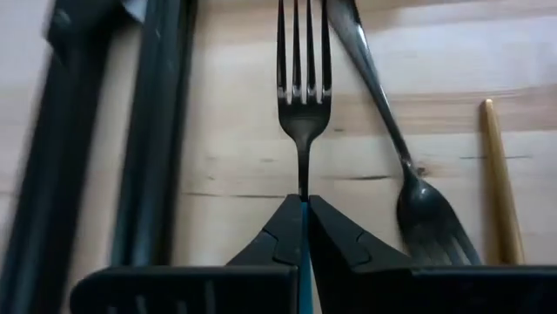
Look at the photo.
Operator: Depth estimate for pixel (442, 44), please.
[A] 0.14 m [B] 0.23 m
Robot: A
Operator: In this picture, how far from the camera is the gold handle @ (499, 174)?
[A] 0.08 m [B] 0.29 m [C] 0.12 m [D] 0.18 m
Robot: C
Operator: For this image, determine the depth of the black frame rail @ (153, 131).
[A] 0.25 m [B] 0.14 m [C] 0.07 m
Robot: B
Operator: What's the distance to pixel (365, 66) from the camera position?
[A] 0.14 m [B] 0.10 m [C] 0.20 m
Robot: A
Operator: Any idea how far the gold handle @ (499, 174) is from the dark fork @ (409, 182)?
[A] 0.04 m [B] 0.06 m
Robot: A
